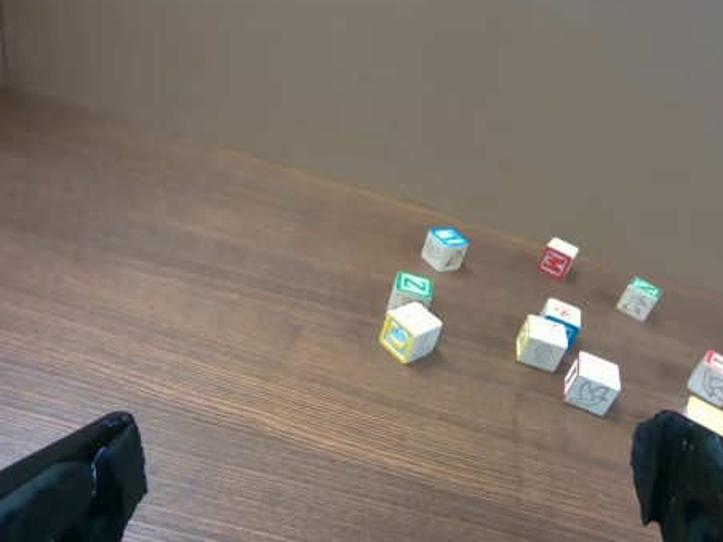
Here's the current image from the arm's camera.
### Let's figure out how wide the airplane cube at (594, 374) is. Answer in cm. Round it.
about 4 cm

